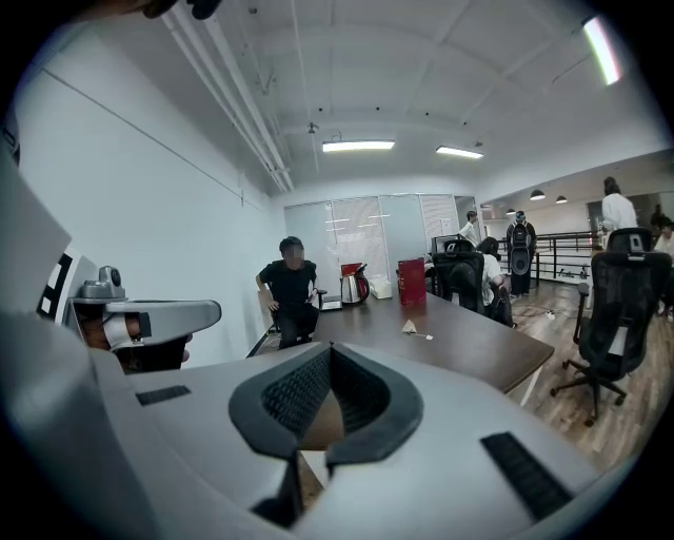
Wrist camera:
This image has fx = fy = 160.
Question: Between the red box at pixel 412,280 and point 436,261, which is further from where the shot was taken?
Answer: point 436,261

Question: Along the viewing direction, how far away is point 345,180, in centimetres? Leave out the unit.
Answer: 347.2

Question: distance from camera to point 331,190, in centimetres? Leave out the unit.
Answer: 347.3

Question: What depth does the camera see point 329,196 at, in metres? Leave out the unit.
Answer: 3.478

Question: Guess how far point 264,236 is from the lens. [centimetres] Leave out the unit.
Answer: 288.2

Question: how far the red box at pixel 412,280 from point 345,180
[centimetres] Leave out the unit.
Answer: 328.4

